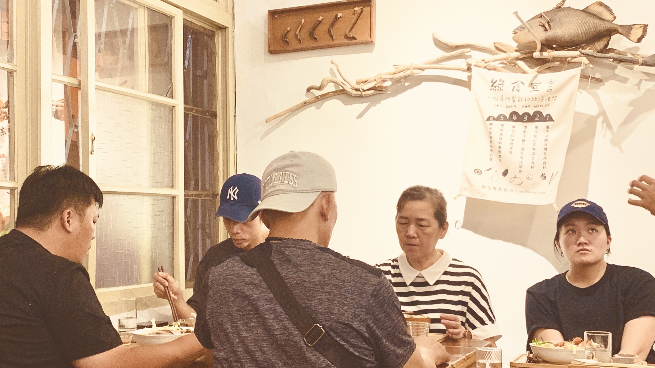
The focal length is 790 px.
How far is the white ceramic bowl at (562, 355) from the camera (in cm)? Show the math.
Edges: (531, 351), (586, 355)
True span: about 15.4 cm
Span in the image = sqrt((586 - 531)^2 + (355 - 351)^2) = 55 px
Depth = focal length * true span / span in the image = 790 * 15.4 / 55 = 221.2 cm
